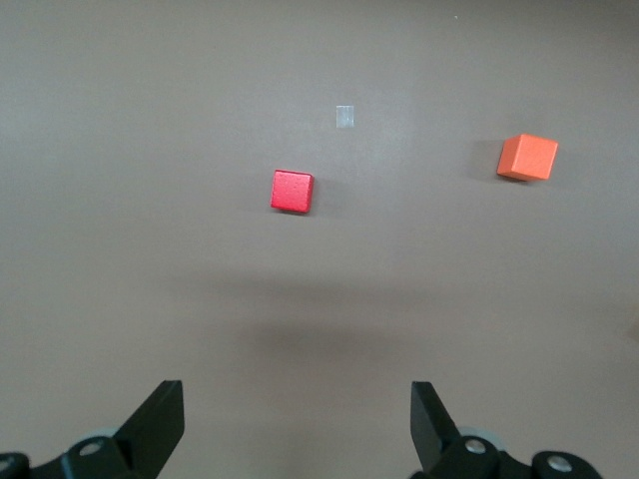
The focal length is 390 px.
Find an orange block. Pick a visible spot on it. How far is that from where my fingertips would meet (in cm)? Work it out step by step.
Where the fingertips would meet: at (298, 390), depth ≈ 16.4 cm
Orange block: at (526, 160), depth ≈ 48.7 cm
Forward = object depth - fingertip depth = 48.7 - 16.4 = 32.3 cm
Right of the fingertips ≈ 26.9 cm
Down from the fingertips ≈ -16.8 cm
Straight-line distance = sqrt(forward^2 + right^2 + down^2) = sqrt(32.3^2 + 26.9^2 + (-16.8)^2) = 45.3 cm
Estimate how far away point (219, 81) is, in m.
0.534
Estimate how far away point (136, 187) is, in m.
0.555
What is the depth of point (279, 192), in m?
0.503
